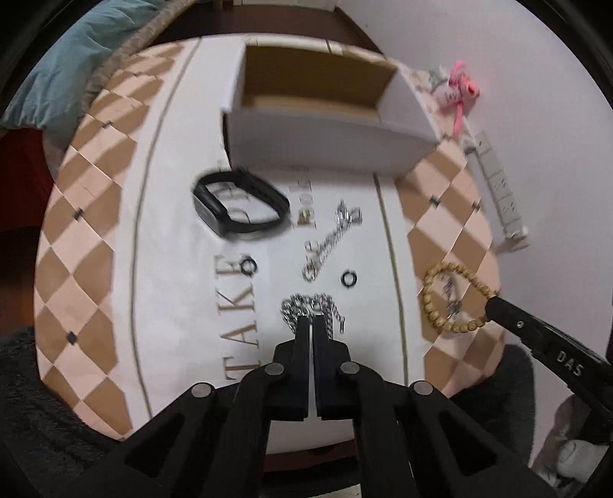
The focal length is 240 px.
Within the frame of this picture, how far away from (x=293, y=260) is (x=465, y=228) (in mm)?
217

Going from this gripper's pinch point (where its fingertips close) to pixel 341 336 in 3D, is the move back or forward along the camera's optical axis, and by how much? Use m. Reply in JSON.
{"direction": "forward", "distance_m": 0.051}

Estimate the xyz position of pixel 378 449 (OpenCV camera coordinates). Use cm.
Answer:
(1.7, 4.7, 4.2)

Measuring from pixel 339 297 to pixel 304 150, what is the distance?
125 millimetres

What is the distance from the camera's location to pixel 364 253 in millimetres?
203

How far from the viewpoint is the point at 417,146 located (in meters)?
0.177

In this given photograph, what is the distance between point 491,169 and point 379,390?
0.911m

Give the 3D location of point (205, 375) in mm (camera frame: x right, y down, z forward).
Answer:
(-77, 87, 151)

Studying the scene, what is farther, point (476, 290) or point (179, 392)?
point (476, 290)

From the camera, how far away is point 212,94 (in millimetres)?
209

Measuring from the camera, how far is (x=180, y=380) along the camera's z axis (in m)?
0.144

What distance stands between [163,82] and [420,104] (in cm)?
31.7

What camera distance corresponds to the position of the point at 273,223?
179 millimetres

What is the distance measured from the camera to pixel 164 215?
170 millimetres

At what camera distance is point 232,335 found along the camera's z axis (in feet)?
0.535

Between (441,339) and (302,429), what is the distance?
6.26 inches

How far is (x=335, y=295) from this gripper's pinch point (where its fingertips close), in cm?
6.2

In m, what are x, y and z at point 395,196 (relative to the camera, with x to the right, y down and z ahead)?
(0.090, -0.067, 0.226)

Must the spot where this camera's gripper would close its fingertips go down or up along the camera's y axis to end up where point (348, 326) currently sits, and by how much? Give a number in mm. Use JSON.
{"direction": "down", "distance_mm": 19}

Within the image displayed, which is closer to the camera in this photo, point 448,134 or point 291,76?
point 291,76

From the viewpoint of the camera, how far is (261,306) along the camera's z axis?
17.3 centimetres

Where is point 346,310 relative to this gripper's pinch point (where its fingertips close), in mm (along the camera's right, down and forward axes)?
(31, 6, 57)

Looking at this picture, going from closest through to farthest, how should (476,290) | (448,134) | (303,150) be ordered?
1. (303,150)
2. (476,290)
3. (448,134)

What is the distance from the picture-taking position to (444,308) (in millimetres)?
211

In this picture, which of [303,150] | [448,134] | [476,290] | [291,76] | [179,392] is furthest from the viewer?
[448,134]

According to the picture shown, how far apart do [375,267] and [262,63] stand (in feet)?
0.789

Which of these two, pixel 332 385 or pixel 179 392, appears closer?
pixel 332 385
